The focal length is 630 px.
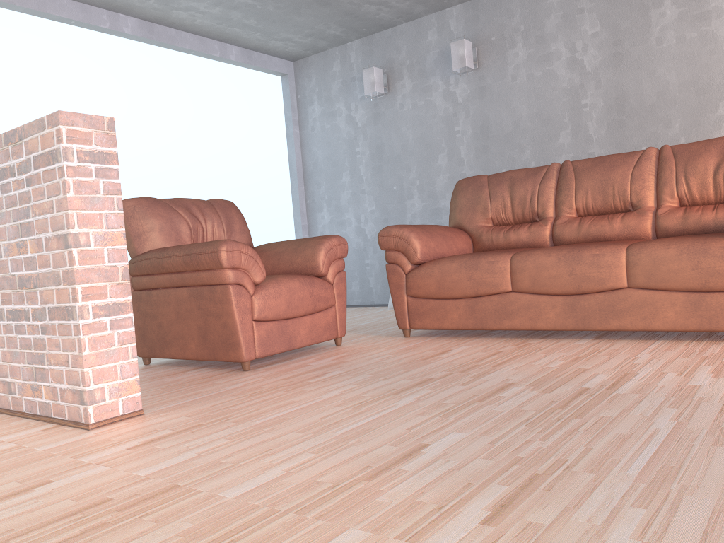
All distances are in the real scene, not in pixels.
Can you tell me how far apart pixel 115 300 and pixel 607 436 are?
5.31 feet

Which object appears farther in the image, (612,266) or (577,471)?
(612,266)

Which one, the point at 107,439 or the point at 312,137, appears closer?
the point at 107,439

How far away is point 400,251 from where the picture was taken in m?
3.57

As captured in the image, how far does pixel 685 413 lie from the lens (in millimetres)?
1692

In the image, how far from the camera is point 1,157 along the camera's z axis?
2.31 m

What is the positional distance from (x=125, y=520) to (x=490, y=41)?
4.64m

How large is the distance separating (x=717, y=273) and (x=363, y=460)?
1878 millimetres

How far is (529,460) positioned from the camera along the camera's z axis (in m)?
1.44

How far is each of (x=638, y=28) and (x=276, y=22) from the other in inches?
110

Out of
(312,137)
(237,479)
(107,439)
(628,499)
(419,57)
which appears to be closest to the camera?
(628,499)

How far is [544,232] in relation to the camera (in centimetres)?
368

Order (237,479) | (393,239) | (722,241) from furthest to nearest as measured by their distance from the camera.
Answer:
(393,239)
(722,241)
(237,479)

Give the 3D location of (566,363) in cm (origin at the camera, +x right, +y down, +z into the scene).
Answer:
(82, 37, 250)

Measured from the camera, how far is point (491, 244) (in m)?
3.87

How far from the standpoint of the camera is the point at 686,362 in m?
2.33

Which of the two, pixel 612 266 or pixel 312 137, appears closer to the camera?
pixel 612 266

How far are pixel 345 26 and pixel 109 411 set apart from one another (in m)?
4.24

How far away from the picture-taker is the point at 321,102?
240 inches

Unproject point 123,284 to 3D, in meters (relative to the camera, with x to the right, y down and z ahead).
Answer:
(-0.84, 0.05, 2.20)

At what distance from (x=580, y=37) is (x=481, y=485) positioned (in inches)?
163

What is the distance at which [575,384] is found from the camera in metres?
2.13

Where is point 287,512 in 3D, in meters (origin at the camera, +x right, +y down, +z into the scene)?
(-0.15, 0.48, 1.26)
